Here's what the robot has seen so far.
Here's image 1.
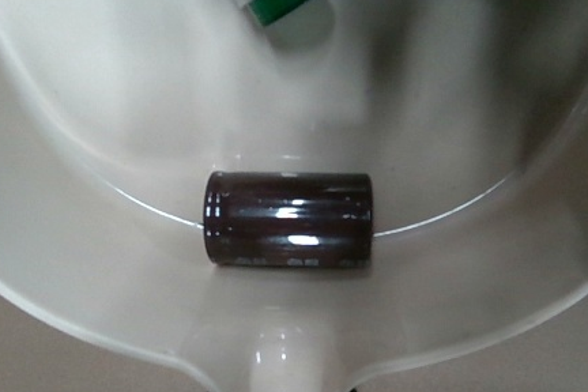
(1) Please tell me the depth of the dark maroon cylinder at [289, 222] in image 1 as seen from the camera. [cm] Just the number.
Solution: 16.9
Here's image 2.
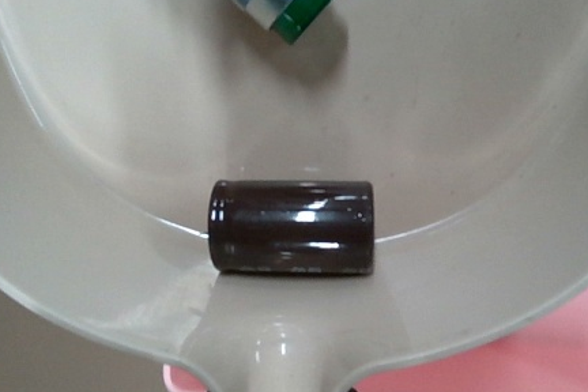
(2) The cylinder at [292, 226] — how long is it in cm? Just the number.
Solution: 5.0
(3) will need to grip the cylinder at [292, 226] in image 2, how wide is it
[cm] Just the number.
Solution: 2.9
